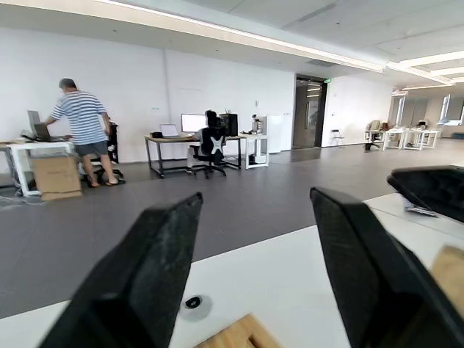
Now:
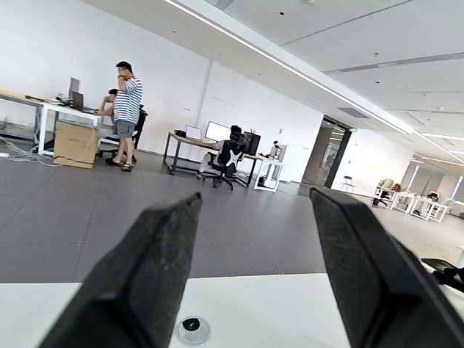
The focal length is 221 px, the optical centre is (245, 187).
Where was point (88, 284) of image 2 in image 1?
on the gripper
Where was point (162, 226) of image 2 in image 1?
on the gripper
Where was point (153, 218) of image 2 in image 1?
on the gripper
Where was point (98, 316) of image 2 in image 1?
on the gripper
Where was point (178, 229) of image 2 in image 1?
on the gripper
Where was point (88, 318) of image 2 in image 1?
on the gripper
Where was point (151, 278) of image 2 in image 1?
on the gripper
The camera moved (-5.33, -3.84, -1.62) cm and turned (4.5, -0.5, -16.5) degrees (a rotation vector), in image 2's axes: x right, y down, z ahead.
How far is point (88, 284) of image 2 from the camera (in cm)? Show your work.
Match in image 1: it moves with the camera, so can't triangulate
Estimated depth ~ 5.3 cm
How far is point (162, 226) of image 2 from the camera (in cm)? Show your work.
Match in image 1: it moves with the camera, so can't triangulate
Estimated depth ~ 6.6 cm
